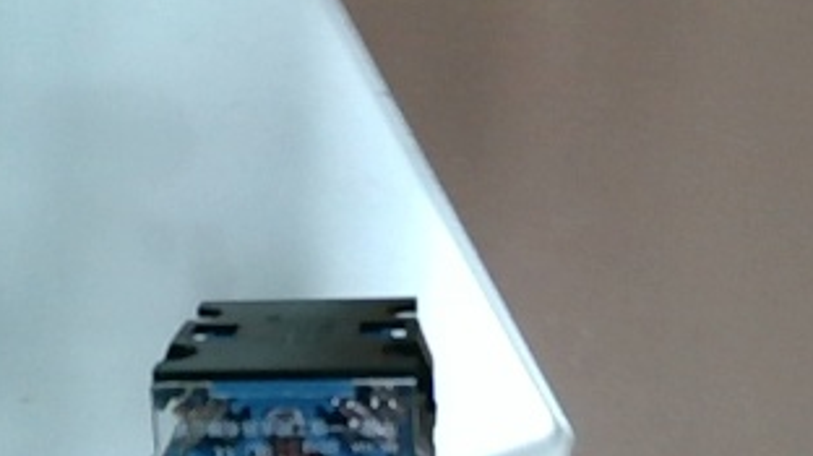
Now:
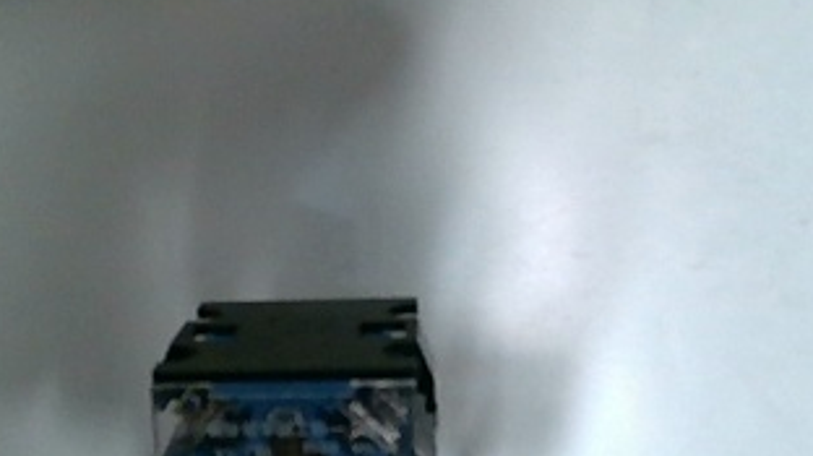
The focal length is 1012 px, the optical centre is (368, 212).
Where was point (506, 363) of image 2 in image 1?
[151, 206]
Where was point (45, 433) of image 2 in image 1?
out of view
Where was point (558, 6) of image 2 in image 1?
out of view
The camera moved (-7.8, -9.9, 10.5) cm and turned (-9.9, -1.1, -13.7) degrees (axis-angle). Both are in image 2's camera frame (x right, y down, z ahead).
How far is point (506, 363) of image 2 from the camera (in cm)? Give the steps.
In image 1: (151, 206)
Lens distortion: small
Without the rotation = (151, 206) rotated by (9.9, 1.1, 13.7) degrees = (196, -19)
Disparity in y = -19 − 363 = -382 px
Pixels from centre = -19 − 212 = -231 px
Depth = (focal length × move down − pixels from centre × move ahead) ÷ disparity = (1012 × (-9.9) − (-231) × 10.5) ÷ (-382) = (-10018.8 − (-2425.5)) ÷ (-382) = -7593.3 ÷ (-382) = 19.9 cm
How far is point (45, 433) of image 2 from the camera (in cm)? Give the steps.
In image 1: out of view, so can't triangulate
Depth ≈ 19.3 cm
